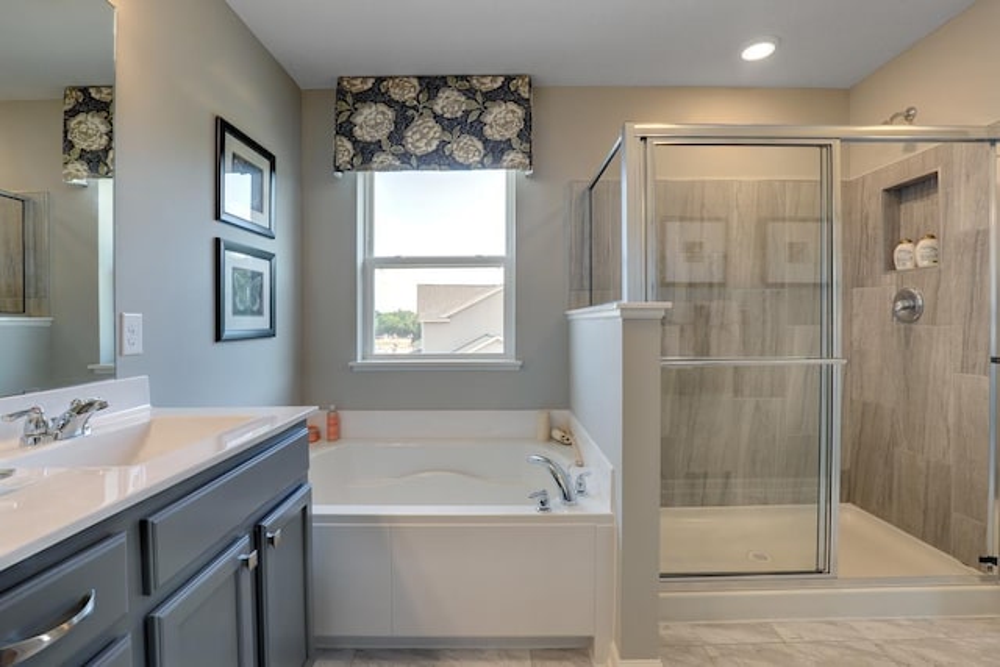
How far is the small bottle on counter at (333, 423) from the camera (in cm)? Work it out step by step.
Opposite edges: (333, 405), (332, 442)
Physical size ≈ 19.8 cm
Apparent size = √((333 − 332)² + (442 − 405)²) = 37 px
Focal length ≈ 480 px
Distance = focal length × physical size ÷ apparent size = 480 × 19.8 ÷ 37 = 256.9 cm
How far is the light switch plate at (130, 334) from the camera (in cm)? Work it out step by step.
Opposite edges: (131, 312), (131, 355)
Physical size ≈ 12.7 cm
Apparent size = 355 − 312 = 43 px
Distance = focal length × physical size ÷ apparent size = 480 × 12.7 ÷ 43 = 141.8 cm
